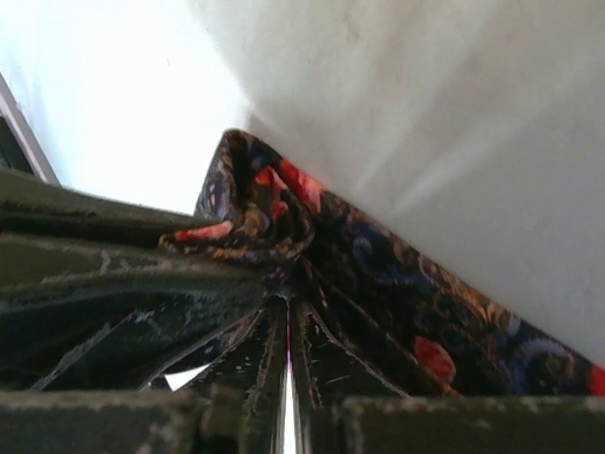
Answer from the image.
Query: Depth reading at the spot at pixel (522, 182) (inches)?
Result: 3.8
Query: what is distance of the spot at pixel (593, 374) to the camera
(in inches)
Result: 3.7
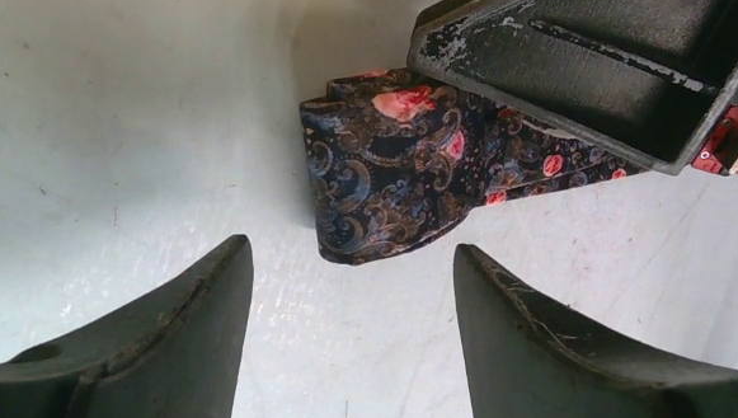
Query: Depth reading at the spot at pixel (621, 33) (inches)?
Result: 5.6
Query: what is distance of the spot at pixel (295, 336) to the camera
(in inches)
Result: 8.0
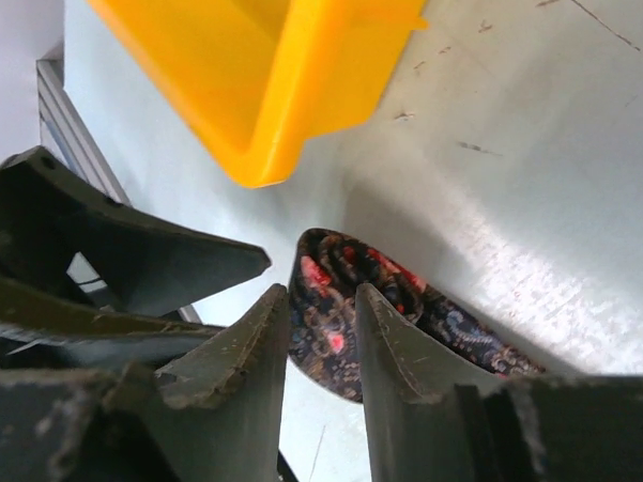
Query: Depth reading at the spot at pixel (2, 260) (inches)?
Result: 6.9
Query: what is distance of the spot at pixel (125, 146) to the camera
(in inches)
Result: 15.2
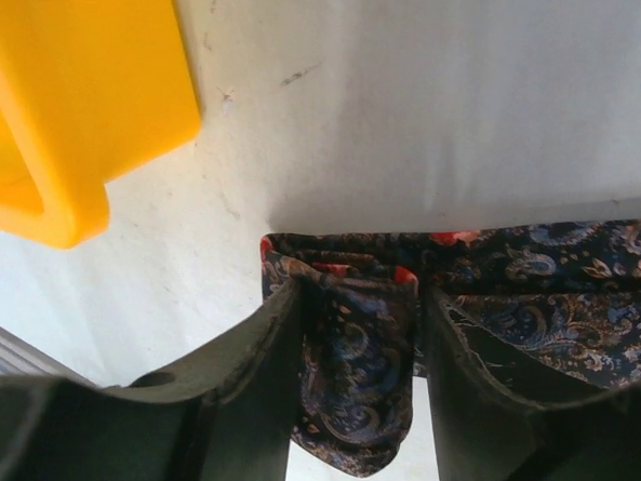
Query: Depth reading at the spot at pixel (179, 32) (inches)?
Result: 6.2
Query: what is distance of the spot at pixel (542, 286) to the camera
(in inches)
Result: 4.6
